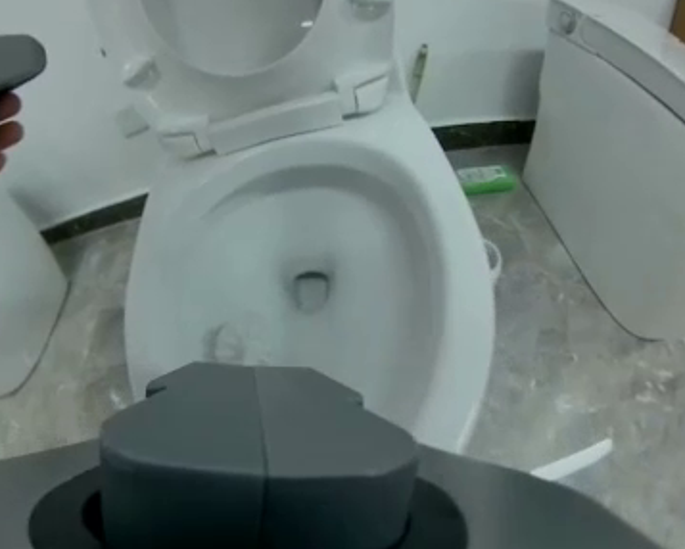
> Depth of the surface at (x=480, y=96) from the viewer? [m] No need to be exact. Answer in a sentence.
The camera's distance to the surface at (x=480, y=96) comes out to 0.79 metres.
> Of the surface at (x=271, y=192) and the surface at (x=167, y=98), which has the smaller depth? Answer in a sentence.
Checking the surface at (x=271, y=192) against the surface at (x=167, y=98), the one with less depth is the surface at (x=167, y=98).
> what depth is the surface at (x=311, y=319) at
[m] No need to be exact. Answer in a sentence.
Measured from the camera, the surface at (x=311, y=319) is 0.50 metres away.
